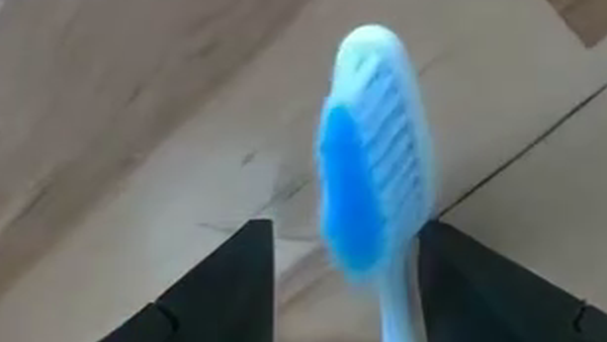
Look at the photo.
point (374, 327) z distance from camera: 4.9 in
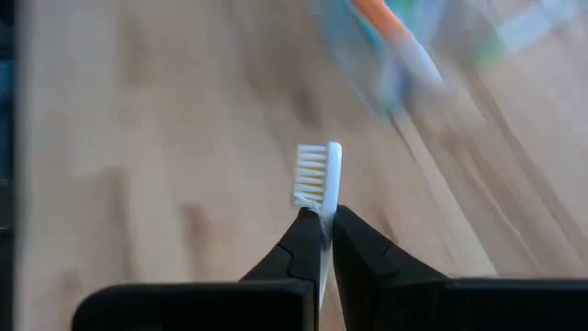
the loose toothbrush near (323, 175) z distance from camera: 4.1 in
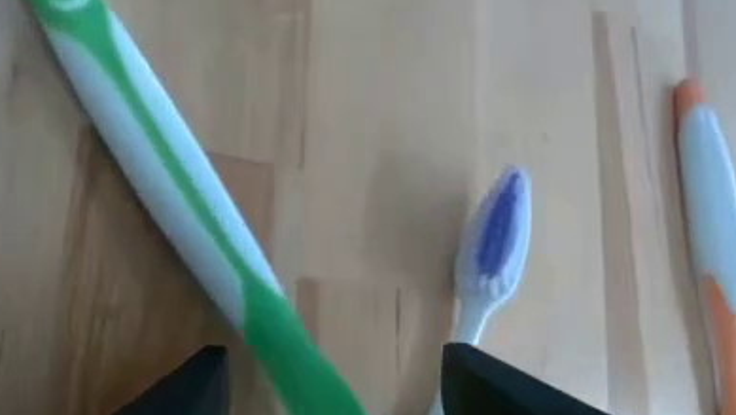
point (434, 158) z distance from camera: 5.6 in
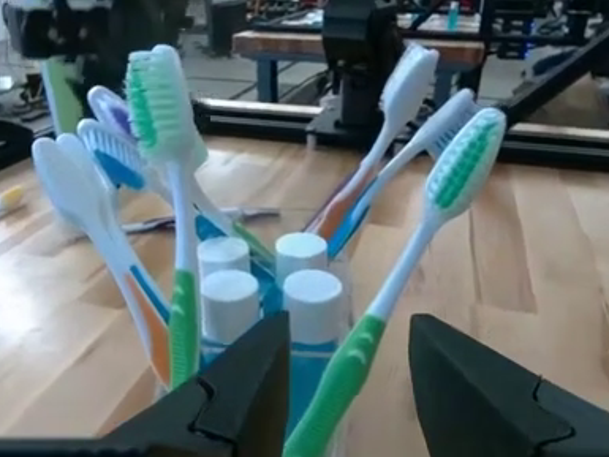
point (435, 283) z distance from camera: 14.6 in
